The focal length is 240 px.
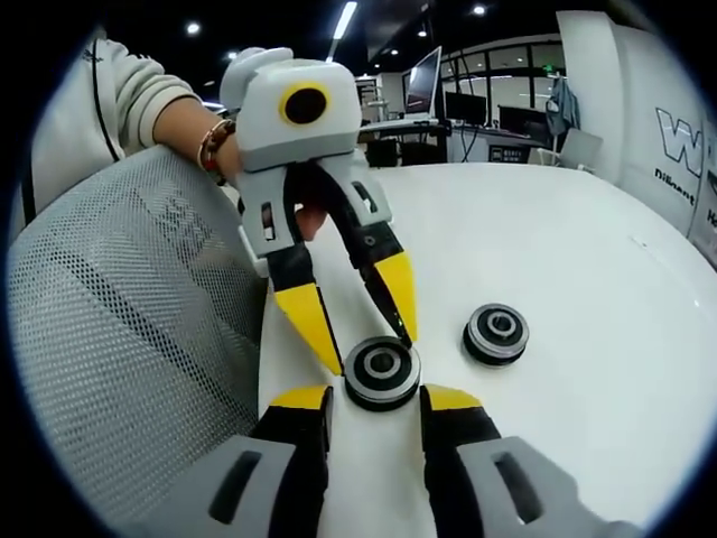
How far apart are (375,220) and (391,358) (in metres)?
0.077

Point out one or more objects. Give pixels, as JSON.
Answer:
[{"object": "black ring", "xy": [352, 381]}]

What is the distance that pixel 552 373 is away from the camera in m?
0.113

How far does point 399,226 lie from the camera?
0.286 meters

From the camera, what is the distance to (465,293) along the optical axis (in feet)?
0.605

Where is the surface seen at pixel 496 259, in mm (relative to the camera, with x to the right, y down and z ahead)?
(129, -17, 215)

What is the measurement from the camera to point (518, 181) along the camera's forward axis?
0.436m

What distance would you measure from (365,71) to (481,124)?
2.928 m

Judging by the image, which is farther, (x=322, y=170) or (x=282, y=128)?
(x=322, y=170)

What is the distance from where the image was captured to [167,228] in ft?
0.466

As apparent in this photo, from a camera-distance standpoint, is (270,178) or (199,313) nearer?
(270,178)

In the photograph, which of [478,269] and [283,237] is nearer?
[283,237]

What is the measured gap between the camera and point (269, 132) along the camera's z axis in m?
0.104

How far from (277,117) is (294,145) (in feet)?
0.072

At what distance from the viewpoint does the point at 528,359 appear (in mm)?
126

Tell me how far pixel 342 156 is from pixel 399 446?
0.178 meters

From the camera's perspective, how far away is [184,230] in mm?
161

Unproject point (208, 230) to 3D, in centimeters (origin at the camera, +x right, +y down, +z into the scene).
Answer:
(-15.6, -4.5, 19.2)
